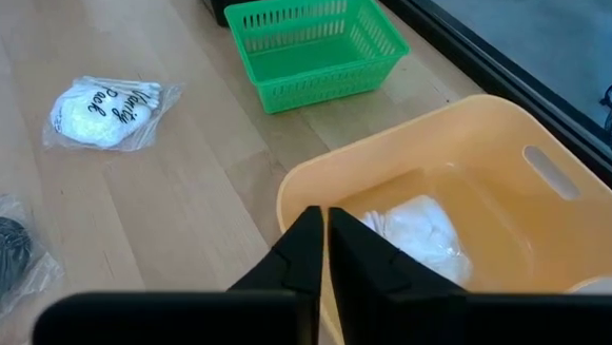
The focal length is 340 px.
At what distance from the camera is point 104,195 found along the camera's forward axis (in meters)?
0.282

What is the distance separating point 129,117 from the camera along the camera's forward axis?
0.301 m

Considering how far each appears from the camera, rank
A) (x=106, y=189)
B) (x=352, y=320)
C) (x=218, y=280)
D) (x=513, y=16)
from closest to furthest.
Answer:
(x=352, y=320) → (x=218, y=280) → (x=106, y=189) → (x=513, y=16)

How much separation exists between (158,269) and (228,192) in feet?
0.264

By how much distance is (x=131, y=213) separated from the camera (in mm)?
277

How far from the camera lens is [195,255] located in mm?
263

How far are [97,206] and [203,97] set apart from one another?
0.142 metres

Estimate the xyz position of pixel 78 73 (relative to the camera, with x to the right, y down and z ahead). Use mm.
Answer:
(-240, -104, 348)

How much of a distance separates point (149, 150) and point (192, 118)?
0.051 metres

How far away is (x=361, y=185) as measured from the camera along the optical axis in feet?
0.930

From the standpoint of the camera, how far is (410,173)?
0.303 metres

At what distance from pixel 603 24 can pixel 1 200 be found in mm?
2668

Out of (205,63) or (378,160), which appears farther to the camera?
(205,63)

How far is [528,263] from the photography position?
0.906 feet

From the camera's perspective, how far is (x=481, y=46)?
1.284ft

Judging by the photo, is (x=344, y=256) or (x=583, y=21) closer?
(x=344, y=256)

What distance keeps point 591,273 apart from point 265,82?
269 millimetres

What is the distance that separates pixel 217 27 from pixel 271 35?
0.076m

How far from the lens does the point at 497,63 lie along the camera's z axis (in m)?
0.379

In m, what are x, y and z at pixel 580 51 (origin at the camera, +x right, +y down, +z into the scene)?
(1.434, -0.633, 1.799)

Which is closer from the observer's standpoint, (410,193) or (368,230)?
(368,230)

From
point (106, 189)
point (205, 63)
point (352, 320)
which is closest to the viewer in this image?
point (352, 320)

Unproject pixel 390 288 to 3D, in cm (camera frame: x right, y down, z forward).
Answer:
(1.5, 2.0, 6.1)
